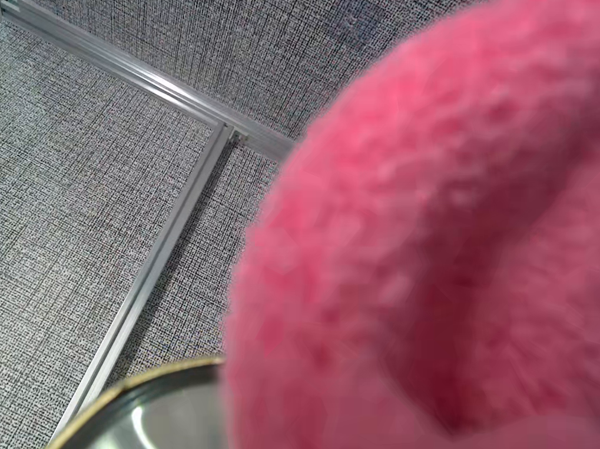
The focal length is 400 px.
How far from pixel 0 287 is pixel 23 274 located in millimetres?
34

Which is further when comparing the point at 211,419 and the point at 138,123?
the point at 138,123

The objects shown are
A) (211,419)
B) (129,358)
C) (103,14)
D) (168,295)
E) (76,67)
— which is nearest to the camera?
(211,419)

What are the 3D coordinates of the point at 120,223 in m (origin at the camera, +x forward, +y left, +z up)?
(0.600, 0.294, 0.001)

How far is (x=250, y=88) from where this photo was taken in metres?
0.684

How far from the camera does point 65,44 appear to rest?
67.2cm

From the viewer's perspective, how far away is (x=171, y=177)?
26.49 inches

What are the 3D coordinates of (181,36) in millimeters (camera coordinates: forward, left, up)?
(632, 201, 299)

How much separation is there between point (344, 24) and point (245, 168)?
29.1cm

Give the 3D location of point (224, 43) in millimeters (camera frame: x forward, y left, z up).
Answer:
(627, 125, 279)

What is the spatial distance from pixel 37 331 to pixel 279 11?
0.549 m

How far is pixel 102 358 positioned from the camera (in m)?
0.485

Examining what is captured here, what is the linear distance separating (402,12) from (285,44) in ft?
0.545

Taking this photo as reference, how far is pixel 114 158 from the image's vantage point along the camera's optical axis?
63.8cm

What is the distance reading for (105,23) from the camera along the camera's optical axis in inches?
25.30

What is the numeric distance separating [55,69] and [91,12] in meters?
0.122

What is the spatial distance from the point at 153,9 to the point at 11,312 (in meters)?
0.493

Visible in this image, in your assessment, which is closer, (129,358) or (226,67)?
(129,358)

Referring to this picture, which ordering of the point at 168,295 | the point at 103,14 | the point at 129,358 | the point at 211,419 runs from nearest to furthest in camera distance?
the point at 211,419
the point at 129,358
the point at 168,295
the point at 103,14

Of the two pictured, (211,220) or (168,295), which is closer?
(168,295)

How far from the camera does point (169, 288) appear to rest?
0.596 m

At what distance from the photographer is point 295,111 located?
701 mm

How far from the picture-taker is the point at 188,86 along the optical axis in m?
0.712
